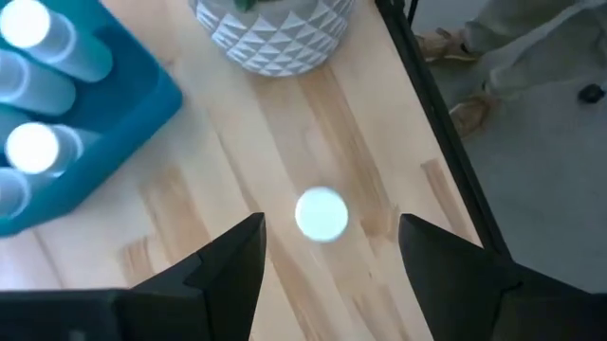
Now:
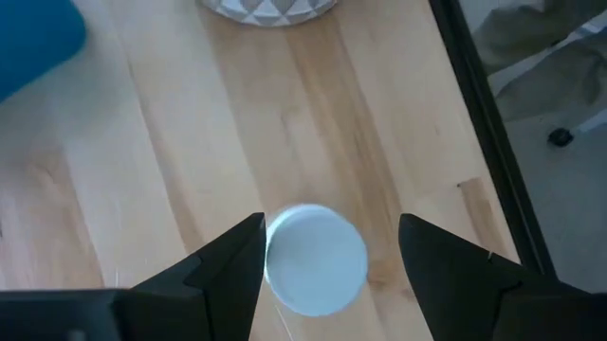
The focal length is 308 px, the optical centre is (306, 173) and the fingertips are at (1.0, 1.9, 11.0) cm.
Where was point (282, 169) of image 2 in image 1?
[304, 166]
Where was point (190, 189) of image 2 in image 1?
[251, 184]
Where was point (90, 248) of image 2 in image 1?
[201, 223]
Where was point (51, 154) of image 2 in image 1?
[174, 170]
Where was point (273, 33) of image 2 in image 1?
[290, 80]
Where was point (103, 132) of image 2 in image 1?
[199, 154]
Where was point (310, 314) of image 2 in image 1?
[322, 238]
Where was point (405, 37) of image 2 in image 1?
[378, 70]
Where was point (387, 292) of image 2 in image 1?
[377, 237]
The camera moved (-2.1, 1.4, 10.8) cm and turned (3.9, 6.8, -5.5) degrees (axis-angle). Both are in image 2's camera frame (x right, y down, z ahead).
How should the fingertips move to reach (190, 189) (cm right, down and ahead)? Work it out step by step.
In image 1: (251, 184)
Lens distortion: small, but the point shifts too little to triangulate reliably
Estimated depth: about 16.9 cm
Right of the camera = (x - centre x) * depth / focal length = (190 - 306) * 16.9 / 308 = -6.4 cm
Down from the camera = (y - centre y) * depth / focal length = (189 - 173) * 16.9 / 308 = 0.9 cm
From the fingertips = (right, down, depth) - fingertips = (-6.4, 0.9, 16.9) - (1.0, 1.9, 11.0) = (-7.4, -1.0, 5.9) cm
Between the fingers? no
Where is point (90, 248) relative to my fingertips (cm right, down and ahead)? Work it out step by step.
In image 1: (201, 223)
Lens distortion: small
Without the rotation = (201, 223) rotated by (-3.9, -6.8, 5.5) degrees = (151, 235)
Disparity in x = 151 - 90 = 61 px
Pixels from centre = 151 - 306 = -155 px
Depth = (focal length * move right - pixels from centre * move ahead) / disparity = (308 * (-2.1) - (-155) * 10.8) / 61 = (-646.8 - (-1674)) / 61 = 1027.2 / 61 = 16.8 cm
Right of the camera = (x - centre x) * depth / focal length = (90 - 306) * 16.8 / 308 = -11.8 cm
Down from the camera = (y - centre y) * depth / focal length = (248 - 173) * 16.8 / 308 = 4.1 cm
From the fingertips = (right, down, depth) - fingertips = (-11.8, 4.1, 16.8) - (1.0, 1.9, 11.0) = (-12.8, 2.2, 5.8) cm
Between the fingers? no
